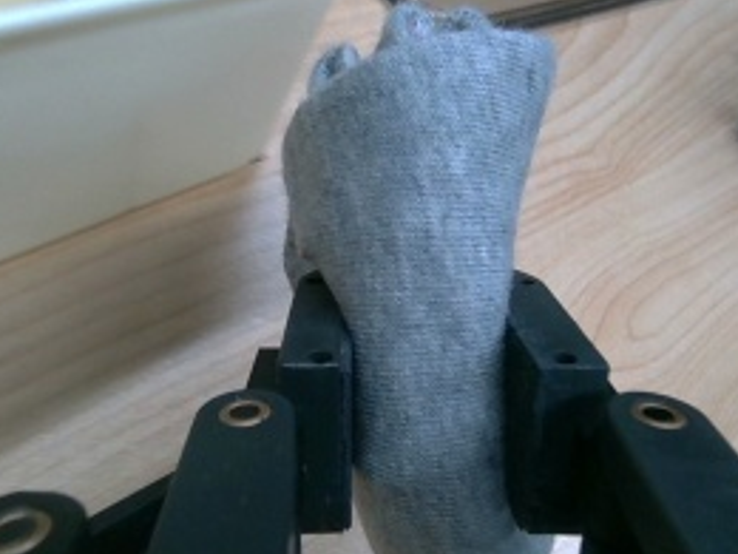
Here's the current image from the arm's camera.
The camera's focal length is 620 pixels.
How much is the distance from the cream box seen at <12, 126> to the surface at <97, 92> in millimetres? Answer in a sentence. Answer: The Euclidean distance from the cream box seen at <12, 126> to the surface at <97, 92> measures 15 mm.
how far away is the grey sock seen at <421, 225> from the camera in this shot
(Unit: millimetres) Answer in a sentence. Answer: The camera sees the grey sock seen at <421, 225> at a depth of 79 mm.
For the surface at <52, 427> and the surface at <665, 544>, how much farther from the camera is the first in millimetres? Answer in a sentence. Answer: Subtracting the depth of the surface at <665, 544> from that of the surface at <52, 427> gives 81 mm.
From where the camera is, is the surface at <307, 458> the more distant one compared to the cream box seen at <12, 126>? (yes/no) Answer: No
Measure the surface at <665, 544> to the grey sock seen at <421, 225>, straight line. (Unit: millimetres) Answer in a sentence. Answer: The Euclidean distance from the surface at <665, 544> to the grey sock seen at <421, 225> measures 44 mm.
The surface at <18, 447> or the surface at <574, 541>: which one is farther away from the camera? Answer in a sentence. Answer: From the camera's viewpoint, the farther of the surface at <18, 447> and the surface at <574, 541> is the surface at <574, 541>.
